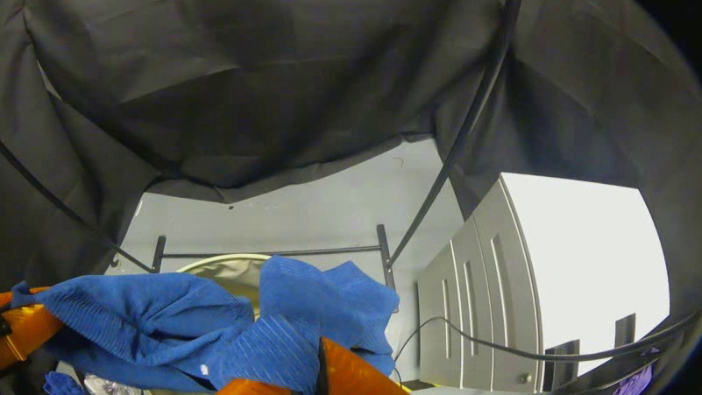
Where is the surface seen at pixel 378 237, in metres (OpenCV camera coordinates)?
(0.101, 0.164, 1.012)

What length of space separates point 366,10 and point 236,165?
729 mm

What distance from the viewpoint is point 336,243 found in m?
0.992

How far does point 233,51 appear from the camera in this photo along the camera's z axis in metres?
0.611

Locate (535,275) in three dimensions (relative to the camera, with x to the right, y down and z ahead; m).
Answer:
(0.246, 0.106, 0.297)

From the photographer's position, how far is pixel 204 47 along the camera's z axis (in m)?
0.572

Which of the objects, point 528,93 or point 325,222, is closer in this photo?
point 528,93

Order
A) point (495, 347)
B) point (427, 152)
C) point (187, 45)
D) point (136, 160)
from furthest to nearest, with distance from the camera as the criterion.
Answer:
1. point (427, 152)
2. point (136, 160)
3. point (187, 45)
4. point (495, 347)

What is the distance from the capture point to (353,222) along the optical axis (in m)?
1.043

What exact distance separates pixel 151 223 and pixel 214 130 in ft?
1.768

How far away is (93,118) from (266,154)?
2.058 ft

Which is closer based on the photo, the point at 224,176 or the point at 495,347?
the point at 495,347

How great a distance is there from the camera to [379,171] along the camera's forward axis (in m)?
1.194

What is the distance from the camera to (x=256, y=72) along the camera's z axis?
686 millimetres

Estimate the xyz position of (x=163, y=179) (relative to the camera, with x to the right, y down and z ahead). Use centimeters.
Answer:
(-71.7, -9.0, 91.5)

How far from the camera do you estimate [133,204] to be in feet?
2.826

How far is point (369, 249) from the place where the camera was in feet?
3.217

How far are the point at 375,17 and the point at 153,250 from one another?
1.184 metres

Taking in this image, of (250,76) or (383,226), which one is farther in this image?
(383,226)

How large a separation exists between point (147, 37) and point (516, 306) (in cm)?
100.5

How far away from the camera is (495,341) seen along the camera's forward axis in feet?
1.183

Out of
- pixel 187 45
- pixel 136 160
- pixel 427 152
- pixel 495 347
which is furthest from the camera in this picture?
pixel 427 152

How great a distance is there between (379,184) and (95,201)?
1.083 metres
